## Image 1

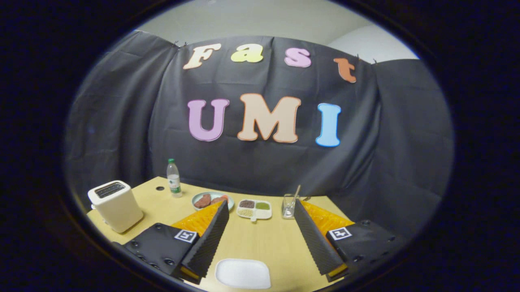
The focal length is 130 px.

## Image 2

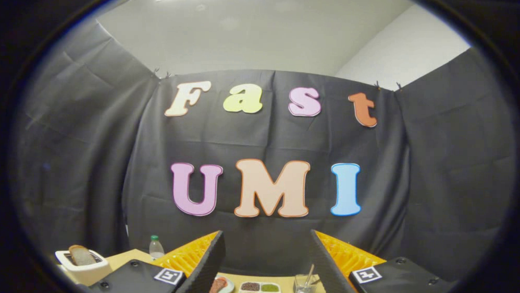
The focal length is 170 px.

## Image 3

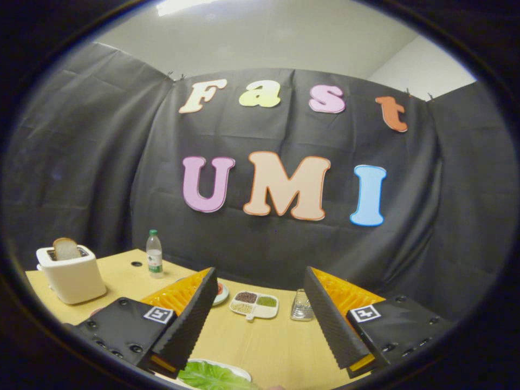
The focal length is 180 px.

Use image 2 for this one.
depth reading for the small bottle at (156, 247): 46.4 centimeters
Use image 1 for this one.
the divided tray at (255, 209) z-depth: 56.1 centimeters
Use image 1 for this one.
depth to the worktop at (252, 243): 34.5 centimeters
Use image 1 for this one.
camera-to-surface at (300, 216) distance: 11.1 centimeters
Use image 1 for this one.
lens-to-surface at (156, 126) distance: 72.8 centimeters
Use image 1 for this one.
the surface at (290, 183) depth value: 78.6 centimeters
